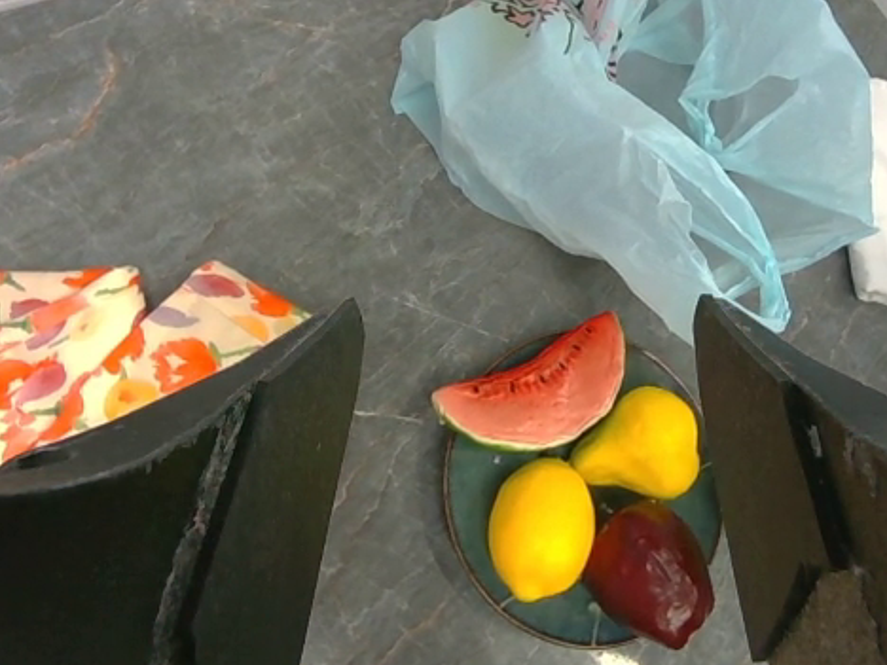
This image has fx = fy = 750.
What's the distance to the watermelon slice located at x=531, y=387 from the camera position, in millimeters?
About 507 mm
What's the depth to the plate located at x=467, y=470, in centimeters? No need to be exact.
About 50 cm
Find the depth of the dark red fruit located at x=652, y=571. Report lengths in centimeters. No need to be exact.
About 46 cm
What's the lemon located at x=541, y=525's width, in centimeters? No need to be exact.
About 7 cm
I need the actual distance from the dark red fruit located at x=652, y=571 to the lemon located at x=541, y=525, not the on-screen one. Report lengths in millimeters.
About 75 mm
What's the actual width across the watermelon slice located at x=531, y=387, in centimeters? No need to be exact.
About 6 cm
